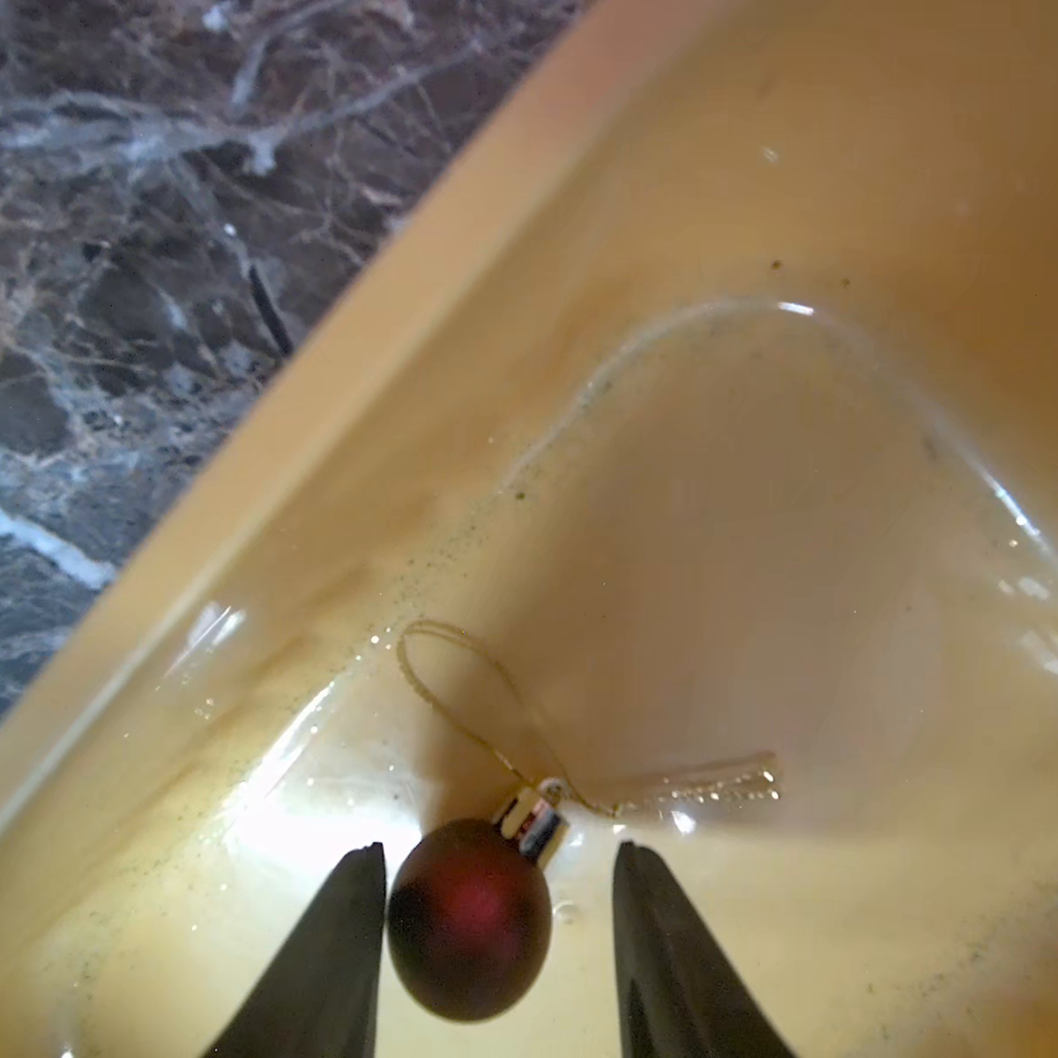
1. Width of the dark red ball please.
27 mm
